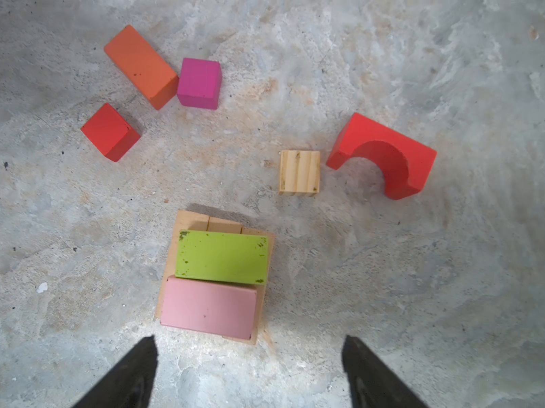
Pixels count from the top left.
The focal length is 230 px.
Quick one: the pink brick near x=207, y=307 or the orange brick near x=142, y=65, which is farther out from the camera?
The orange brick.
What is the true 3D distance from the red arch near x=383, y=155 to the orange brick near x=142, y=65?
About 19.8 cm.
What's the z-distance of the tan planks near x=189, y=220 from the camera?
About 16.3 cm.
Is the gap between the camera and the spot at pixel x=70, y=307 smaller than 40 cm?
Yes.
What's the front-to-back distance from the lime-green brick near x=221, y=256 to the spot at pixel x=389, y=199, relative to the camera?
About 4.4 cm.
Looking at this photo, what's the depth of the red arch near x=383, y=155?
About 18.0 cm.
What is the distance between the camera and the spot at pixel x=30, y=164?
About 17.6 cm.
Depth to the spot at pixel x=396, y=369, please.
About 17.1 cm.
